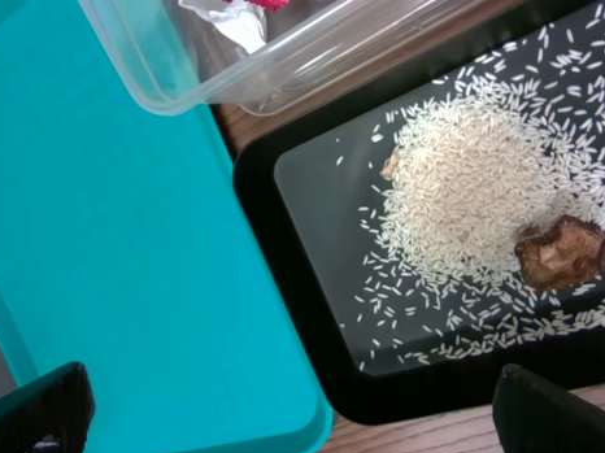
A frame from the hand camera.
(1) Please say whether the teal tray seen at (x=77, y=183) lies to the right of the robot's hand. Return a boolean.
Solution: False
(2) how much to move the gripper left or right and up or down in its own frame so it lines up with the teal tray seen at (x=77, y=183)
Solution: Left: 17.7 cm, then down: 3.5 cm
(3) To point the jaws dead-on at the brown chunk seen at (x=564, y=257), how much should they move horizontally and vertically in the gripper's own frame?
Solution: Right: 14.2 cm, then down: 3.2 cm
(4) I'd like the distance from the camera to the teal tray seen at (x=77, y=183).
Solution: 34.3 cm
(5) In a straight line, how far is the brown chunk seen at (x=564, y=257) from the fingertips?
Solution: 19.1 cm
